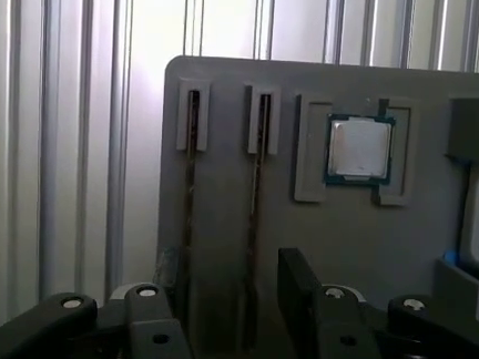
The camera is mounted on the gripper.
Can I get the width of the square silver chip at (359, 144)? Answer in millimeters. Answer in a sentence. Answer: A grasp on the square silver chip at (359, 144) requires a jaw opening of about 32 millimeters.
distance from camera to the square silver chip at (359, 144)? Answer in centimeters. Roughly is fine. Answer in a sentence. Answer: Seen from the camera, the square silver chip at (359, 144) lies at a depth of 23 centimeters.
